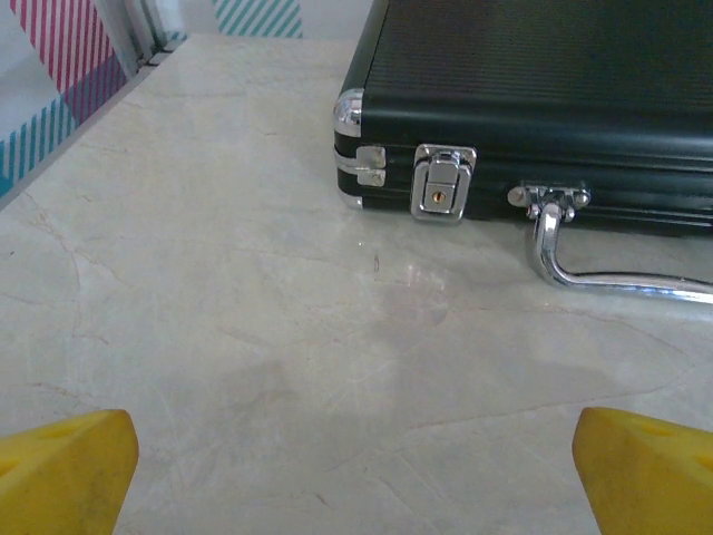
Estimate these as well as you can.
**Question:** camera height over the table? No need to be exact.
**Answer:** roughly 16 cm

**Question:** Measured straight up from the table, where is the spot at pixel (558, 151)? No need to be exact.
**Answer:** roughly 5 cm

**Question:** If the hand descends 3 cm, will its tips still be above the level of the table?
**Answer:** yes

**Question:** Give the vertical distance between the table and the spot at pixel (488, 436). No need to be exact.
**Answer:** roughly 0 cm

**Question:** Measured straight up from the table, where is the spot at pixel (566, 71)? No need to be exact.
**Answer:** roughly 7 cm

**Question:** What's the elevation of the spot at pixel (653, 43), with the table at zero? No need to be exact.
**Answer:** roughly 7 cm

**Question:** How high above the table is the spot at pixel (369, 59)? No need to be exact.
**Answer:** roughly 7 cm

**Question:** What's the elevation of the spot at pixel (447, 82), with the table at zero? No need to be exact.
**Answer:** roughly 7 cm

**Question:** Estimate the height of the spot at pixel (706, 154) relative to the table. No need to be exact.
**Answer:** roughly 5 cm

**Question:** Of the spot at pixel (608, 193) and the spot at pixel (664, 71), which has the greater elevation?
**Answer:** the spot at pixel (664, 71)

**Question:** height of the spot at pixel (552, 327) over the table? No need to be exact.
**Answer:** roughly 0 cm

